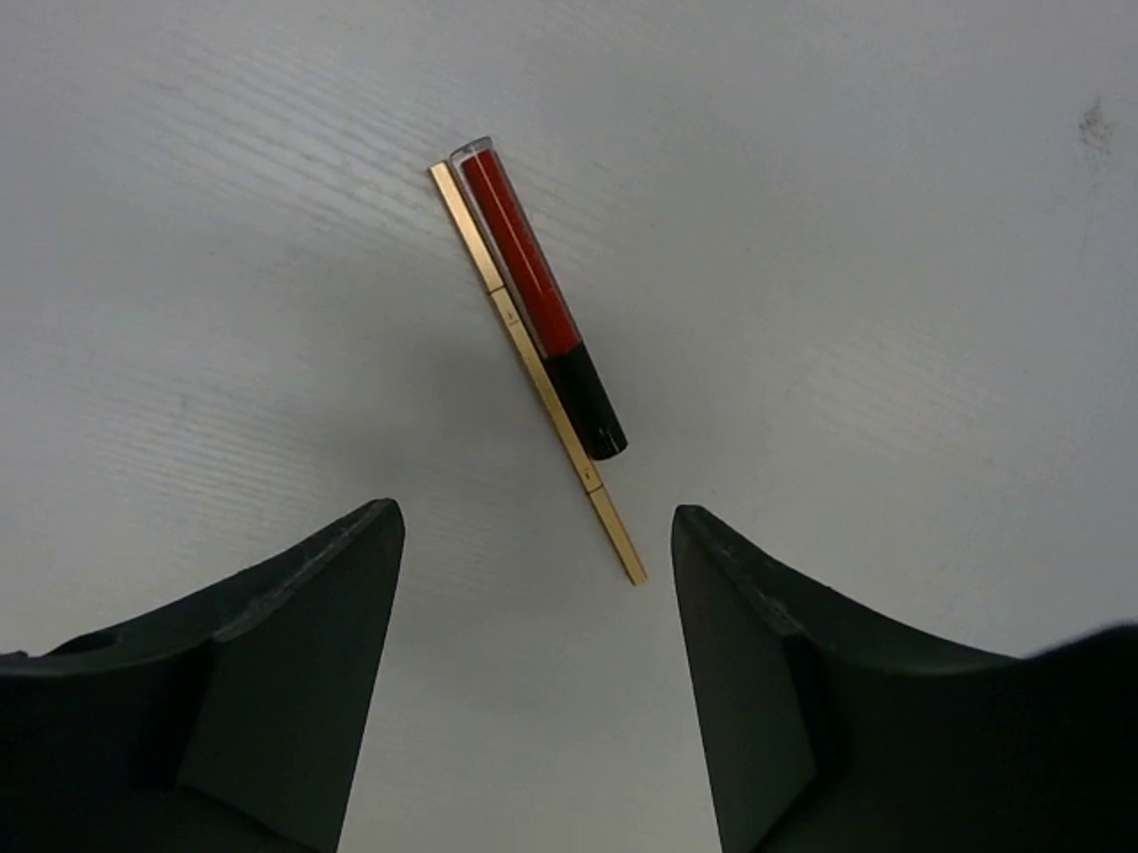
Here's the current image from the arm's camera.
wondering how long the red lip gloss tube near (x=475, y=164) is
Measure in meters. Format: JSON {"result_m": 0.102}
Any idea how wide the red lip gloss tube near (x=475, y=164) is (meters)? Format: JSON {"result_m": 0.013}
